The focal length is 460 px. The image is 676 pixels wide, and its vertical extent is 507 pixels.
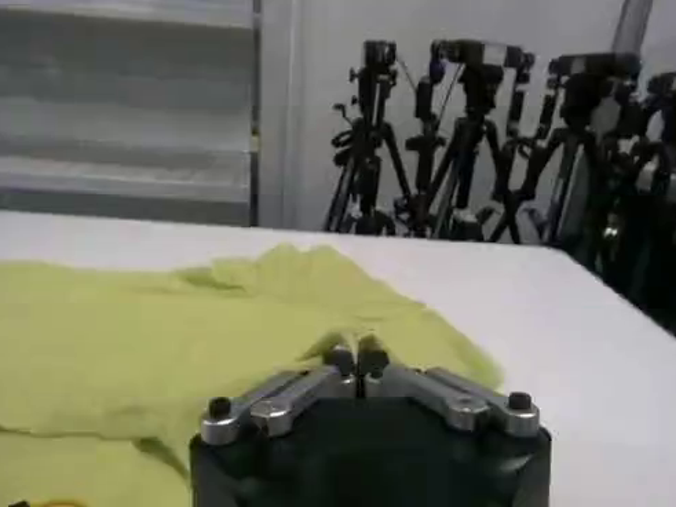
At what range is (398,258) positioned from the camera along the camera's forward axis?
1.737 feet

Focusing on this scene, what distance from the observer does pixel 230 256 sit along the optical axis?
498 millimetres

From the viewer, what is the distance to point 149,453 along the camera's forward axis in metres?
0.24

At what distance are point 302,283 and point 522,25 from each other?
1405mm

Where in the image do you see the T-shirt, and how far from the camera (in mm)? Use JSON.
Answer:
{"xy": [105, 338], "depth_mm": 336}

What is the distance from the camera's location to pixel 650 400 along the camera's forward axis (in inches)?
12.31

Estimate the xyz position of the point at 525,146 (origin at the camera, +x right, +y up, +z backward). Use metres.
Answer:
(0.527, 0.300, -1.278)

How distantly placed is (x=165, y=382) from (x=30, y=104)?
137.7 centimetres

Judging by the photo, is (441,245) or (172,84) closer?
(441,245)

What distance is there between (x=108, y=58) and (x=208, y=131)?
1.077 feet

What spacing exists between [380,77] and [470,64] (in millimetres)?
278

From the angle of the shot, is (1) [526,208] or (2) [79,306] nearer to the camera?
(2) [79,306]

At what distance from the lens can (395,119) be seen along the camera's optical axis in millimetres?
1496

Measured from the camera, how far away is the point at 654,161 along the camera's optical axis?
48.06 inches

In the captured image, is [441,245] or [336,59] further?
[336,59]

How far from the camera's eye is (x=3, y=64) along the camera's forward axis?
4.209ft

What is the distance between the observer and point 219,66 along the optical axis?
128.8 centimetres

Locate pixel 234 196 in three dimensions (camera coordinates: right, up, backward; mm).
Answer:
(-230, 127, -1022)
